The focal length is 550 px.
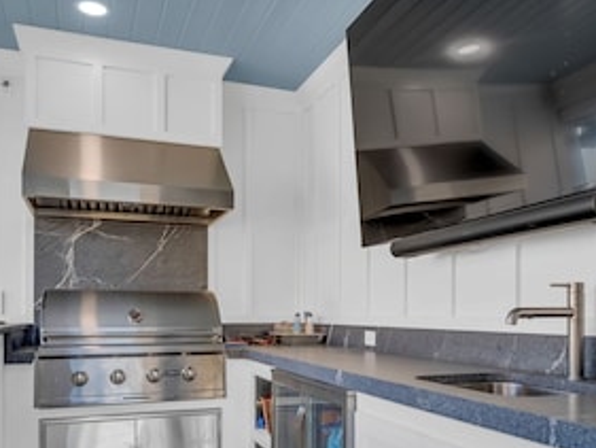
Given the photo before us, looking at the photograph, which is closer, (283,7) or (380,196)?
(380,196)

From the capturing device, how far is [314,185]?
3769mm

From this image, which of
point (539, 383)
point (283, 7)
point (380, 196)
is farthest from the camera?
point (283, 7)

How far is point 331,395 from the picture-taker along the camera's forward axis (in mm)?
1927

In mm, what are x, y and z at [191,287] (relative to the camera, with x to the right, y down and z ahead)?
(-686, 449, 3661)

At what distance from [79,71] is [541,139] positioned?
8.42 ft

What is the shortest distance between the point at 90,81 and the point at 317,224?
60.6 inches

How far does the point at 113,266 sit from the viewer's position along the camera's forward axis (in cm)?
354

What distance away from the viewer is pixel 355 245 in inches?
125

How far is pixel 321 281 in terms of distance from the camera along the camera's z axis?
11.7ft

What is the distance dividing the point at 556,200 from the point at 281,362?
1344mm

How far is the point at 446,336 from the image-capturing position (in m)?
2.24

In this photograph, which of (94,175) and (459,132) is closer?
(459,132)

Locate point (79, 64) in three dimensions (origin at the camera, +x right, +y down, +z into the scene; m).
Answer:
(-1.18, -0.83, 3.27)

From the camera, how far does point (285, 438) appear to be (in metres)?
2.40

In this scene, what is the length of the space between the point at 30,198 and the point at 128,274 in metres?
0.78

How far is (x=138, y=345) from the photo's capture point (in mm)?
2992

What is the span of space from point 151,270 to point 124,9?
4.85 ft

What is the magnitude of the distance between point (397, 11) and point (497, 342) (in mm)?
1328

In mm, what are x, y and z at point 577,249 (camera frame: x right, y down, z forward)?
(878, 89, 1682)

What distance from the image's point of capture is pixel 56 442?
271 centimetres

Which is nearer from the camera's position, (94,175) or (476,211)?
(476,211)

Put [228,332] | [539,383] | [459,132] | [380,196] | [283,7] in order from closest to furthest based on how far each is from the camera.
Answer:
[539,383] → [459,132] → [380,196] → [283,7] → [228,332]
